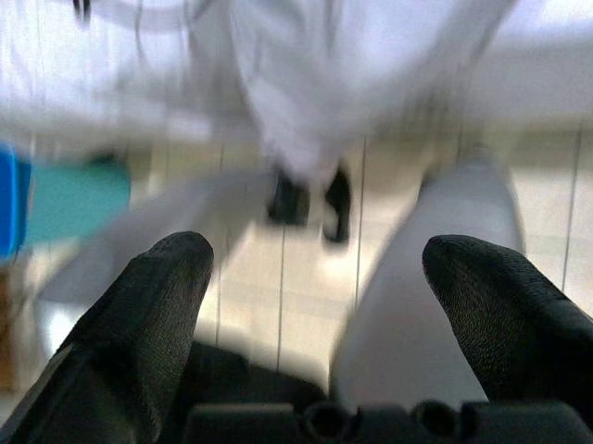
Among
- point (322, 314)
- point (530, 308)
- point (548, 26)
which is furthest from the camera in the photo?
point (322, 314)

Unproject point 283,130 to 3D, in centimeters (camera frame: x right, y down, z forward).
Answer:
(-1.6, -9.2, 39.1)

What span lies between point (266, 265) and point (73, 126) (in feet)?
1.647

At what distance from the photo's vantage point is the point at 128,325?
2.42 inches

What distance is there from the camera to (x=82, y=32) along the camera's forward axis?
445 mm

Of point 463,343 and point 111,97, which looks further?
point 111,97

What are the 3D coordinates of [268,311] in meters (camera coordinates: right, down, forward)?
(-0.072, 0.222, 0.901)

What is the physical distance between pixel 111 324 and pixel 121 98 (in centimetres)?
46.5

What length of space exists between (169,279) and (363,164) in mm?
724

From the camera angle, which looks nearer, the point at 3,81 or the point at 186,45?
the point at 186,45

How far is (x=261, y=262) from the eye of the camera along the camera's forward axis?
899 millimetres

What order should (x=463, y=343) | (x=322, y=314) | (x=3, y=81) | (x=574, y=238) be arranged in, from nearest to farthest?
1. (x=463, y=343)
2. (x=3, y=81)
3. (x=574, y=238)
4. (x=322, y=314)

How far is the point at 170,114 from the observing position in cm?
45.7

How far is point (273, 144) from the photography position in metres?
0.419

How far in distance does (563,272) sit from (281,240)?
545 mm

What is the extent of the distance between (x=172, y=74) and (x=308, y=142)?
6.51 inches

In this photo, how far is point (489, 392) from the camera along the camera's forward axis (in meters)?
0.077

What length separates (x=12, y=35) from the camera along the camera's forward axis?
0.504 metres

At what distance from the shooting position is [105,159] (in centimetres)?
99.2

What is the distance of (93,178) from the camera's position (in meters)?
0.964

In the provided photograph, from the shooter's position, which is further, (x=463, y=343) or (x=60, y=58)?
(x=60, y=58)

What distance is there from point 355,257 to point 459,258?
70.8cm

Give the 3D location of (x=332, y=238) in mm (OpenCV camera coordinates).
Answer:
(73, 41, 806)
